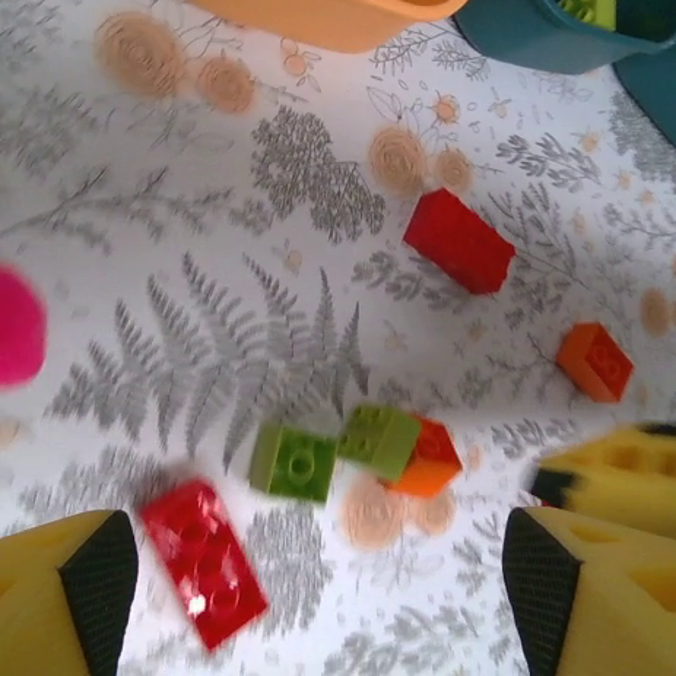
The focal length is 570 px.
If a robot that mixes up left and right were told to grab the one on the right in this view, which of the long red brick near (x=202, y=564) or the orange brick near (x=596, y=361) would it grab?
the long red brick
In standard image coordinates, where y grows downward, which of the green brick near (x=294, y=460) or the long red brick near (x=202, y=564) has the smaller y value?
the green brick
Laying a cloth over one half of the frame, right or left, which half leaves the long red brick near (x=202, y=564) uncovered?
right
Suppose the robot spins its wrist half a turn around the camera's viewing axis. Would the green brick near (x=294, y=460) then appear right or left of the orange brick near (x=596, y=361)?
right
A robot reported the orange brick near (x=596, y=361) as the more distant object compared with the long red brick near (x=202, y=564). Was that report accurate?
yes
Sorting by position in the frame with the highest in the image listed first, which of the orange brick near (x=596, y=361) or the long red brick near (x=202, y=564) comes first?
the orange brick
